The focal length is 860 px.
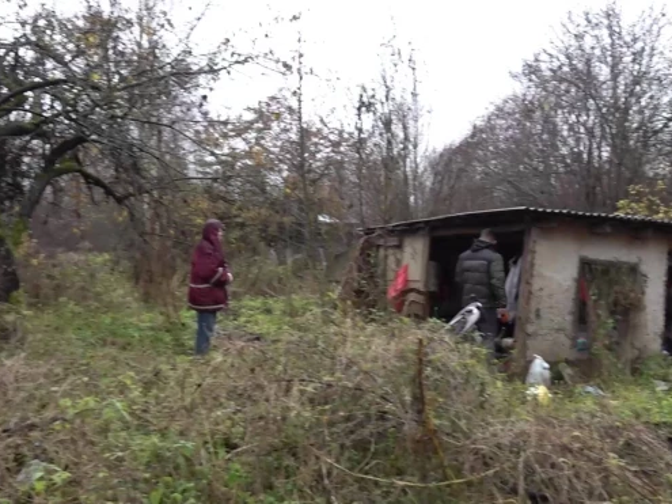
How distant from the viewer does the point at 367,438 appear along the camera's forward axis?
5.29 metres

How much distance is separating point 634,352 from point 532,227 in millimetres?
2207

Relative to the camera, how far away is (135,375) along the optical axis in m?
7.05

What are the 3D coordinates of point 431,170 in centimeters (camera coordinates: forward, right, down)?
(2446, 273, -234)

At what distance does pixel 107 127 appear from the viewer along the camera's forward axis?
983cm

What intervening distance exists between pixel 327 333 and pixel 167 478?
61.3 inches

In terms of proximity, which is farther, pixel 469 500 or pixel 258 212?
pixel 258 212

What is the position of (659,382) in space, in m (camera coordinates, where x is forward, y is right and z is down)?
(9.87, 3.79, 1.53)

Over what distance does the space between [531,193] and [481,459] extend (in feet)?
58.0

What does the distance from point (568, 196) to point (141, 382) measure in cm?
1633

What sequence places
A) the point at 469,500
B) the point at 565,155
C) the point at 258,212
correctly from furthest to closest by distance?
the point at 565,155 > the point at 258,212 > the point at 469,500

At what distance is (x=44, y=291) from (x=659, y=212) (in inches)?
410

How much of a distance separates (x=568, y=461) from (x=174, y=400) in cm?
265

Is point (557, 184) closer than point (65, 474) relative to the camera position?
No

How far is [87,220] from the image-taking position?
41.8ft

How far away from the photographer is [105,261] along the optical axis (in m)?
12.9

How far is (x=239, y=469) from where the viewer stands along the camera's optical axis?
5285 mm

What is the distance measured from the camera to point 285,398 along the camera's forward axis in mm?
5463

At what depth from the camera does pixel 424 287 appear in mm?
12974

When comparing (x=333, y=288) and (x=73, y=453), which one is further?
(x=333, y=288)

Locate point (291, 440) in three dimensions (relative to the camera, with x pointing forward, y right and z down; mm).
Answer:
(5336, -277, 1173)

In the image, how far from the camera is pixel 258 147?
436 inches

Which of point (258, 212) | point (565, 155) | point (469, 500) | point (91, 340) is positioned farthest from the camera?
point (565, 155)
